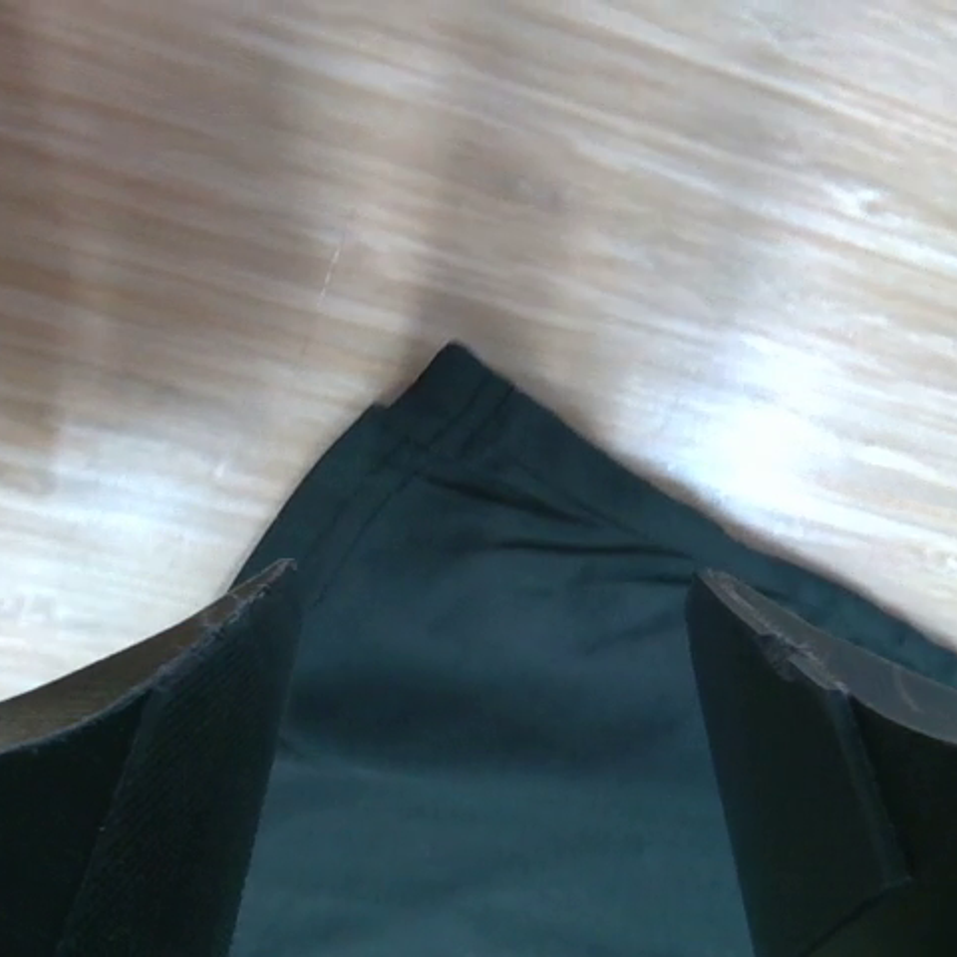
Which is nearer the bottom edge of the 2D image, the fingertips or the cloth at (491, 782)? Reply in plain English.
The cloth at (491, 782) is nearer the bottom of the 2D image than the fingertips.
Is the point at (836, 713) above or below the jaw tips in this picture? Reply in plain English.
In the picture, the point at (836, 713) is below the jaw tips.
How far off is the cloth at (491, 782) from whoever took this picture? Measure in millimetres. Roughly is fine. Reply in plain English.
About 216 millimetres.
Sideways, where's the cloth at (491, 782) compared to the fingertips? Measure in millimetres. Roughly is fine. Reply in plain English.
4 millimetres to the left or so.
